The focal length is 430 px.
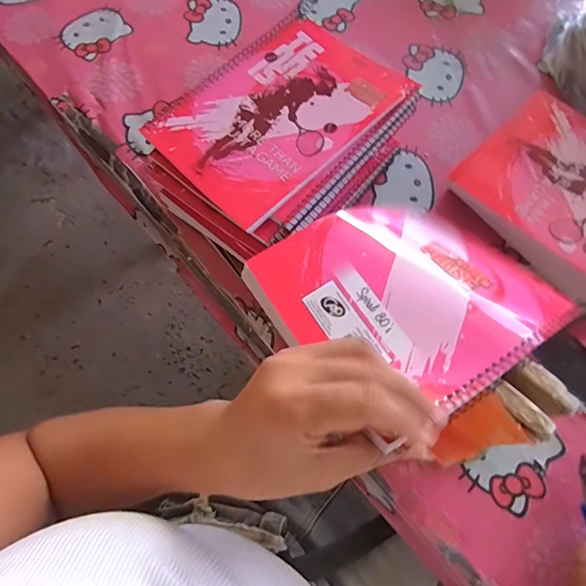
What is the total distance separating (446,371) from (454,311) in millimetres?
41

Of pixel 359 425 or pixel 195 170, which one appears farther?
pixel 195 170

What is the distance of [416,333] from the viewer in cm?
26.3

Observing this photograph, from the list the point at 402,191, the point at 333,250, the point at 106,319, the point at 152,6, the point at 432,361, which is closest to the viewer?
the point at 432,361

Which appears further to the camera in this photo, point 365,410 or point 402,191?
point 402,191

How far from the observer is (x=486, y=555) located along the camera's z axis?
32.1 centimetres

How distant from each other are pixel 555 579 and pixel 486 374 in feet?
0.641

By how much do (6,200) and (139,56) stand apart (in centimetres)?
133.5

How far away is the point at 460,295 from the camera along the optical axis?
27.3 centimetres

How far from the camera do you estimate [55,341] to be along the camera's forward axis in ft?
4.336

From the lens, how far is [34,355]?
4.293 feet

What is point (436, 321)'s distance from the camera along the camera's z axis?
0.266 metres

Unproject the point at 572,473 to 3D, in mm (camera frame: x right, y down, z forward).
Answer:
(222, 143, 337)

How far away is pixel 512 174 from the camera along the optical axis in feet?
1.252

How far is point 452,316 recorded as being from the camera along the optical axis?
0.267m

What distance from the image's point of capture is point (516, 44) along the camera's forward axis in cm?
49.7

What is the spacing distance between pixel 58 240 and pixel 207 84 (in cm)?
125.9

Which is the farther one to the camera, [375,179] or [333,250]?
[375,179]

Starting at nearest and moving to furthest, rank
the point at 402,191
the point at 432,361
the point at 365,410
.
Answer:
the point at 365,410 < the point at 432,361 < the point at 402,191

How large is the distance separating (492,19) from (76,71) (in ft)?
1.671

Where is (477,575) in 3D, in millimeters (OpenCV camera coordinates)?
(136, 208, 318)

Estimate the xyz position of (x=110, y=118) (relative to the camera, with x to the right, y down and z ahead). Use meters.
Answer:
(-0.201, -0.193, 0.470)

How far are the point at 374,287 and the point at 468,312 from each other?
0.061m
